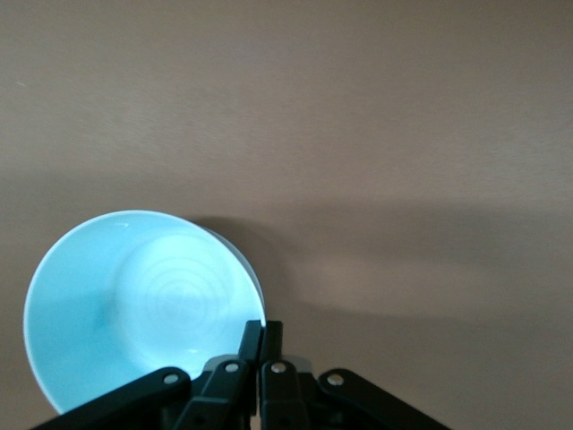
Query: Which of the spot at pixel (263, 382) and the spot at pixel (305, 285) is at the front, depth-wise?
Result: spot at pixel (263, 382)
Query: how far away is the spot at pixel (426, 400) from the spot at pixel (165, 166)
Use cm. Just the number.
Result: 19.8
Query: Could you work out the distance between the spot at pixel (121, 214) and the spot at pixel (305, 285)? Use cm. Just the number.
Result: 10.0
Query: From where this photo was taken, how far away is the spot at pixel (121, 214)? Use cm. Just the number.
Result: 14.9
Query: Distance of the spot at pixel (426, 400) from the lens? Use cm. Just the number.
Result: 19.7
